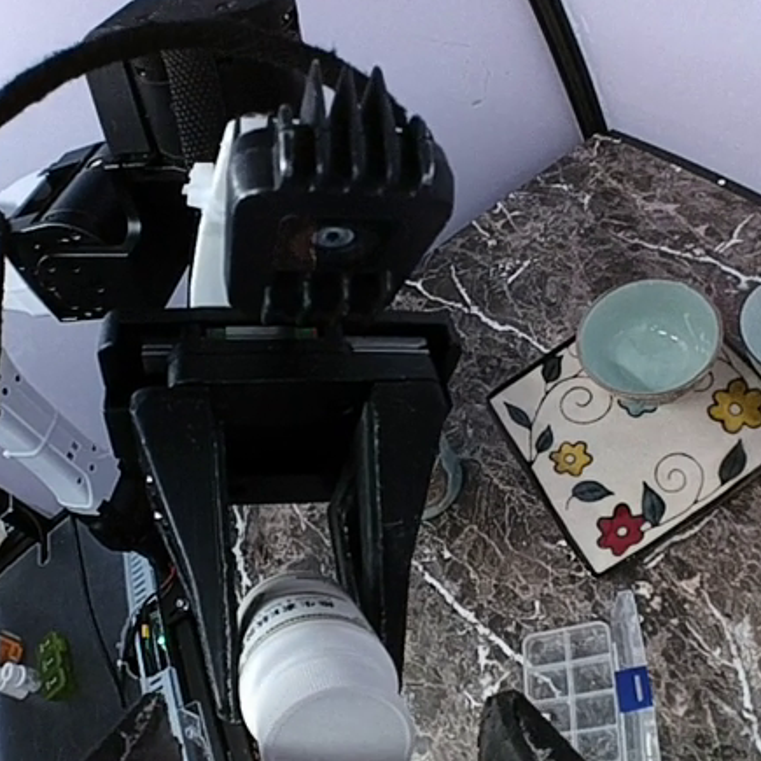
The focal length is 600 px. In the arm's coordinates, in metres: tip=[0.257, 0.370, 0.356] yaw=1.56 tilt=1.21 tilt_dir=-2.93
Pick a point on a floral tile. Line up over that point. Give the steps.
Floral tile: pixel (621, 471)
Spot straight below the gripper: (332, 724)
Gap right in the image ≈ 0.075 m
Gap up in the image ≈ 0.229 m
Image right, in the arm's axes = (cos(yaw), sin(yaw)) = (cos(1.56), sin(1.56)) = (0.011, 1.000)
Image up, in the arm's axes = (-sin(yaw), cos(yaw)) = (-1.000, 0.011)
Move = gap right × image right + gap up × image up = 0.075 × (0.011, 1.000) + 0.229 × (-1.000, 0.011) = (-0.228, 0.078) m
Goal = tip + move = (0.257, 0.370) + (-0.228, 0.078) = (0.029, 0.448) m
Length of the move = √((-0.228)² + 0.078²) = 0.241 m
Lined up to begin with (within 0.02 m)? 0.241 ≥ 0.02, so no
